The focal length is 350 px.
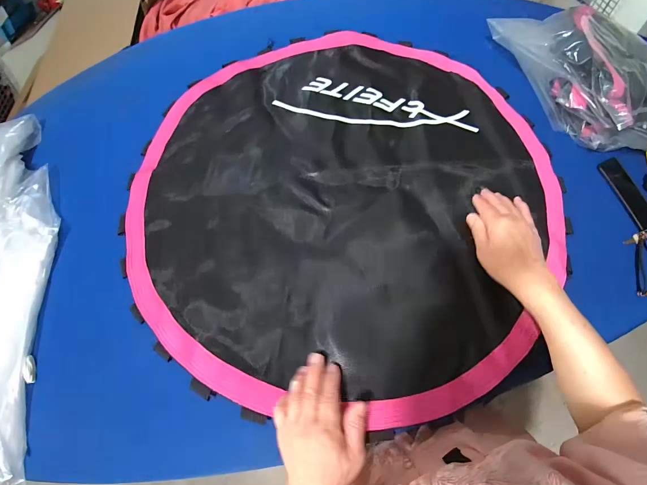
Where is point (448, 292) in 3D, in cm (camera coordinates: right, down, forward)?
(16.6, 6.7, 44.1)

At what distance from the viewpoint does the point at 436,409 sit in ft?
1.22

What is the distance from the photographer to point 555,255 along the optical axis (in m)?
0.43

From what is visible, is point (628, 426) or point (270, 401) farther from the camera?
point (270, 401)

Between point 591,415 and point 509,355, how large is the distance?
13.9 cm

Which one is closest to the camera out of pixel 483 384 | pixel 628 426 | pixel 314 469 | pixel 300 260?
pixel 628 426

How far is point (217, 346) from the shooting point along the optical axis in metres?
0.42

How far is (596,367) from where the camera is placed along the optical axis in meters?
0.28

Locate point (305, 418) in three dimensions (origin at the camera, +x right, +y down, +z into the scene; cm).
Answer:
(-2.8, 18.8, 34.5)

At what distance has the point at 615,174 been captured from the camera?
1.765 ft

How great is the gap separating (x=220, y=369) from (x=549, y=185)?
58.0 centimetres

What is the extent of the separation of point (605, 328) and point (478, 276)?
0.25 m

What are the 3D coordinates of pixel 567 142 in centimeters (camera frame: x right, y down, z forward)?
(47.2, -22.0, 55.2)

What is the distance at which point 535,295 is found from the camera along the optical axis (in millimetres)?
356

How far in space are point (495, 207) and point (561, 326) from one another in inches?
7.27

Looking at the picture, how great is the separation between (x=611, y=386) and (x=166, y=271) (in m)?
0.61

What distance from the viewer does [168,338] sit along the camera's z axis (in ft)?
1.41

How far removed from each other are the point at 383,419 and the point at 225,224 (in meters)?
0.34

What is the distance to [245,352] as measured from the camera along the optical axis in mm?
418

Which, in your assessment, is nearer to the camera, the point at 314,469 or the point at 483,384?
the point at 314,469

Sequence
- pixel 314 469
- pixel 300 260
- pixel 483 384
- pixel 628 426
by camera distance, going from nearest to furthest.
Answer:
pixel 628 426
pixel 314 469
pixel 483 384
pixel 300 260

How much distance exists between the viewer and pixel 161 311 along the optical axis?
44.9cm
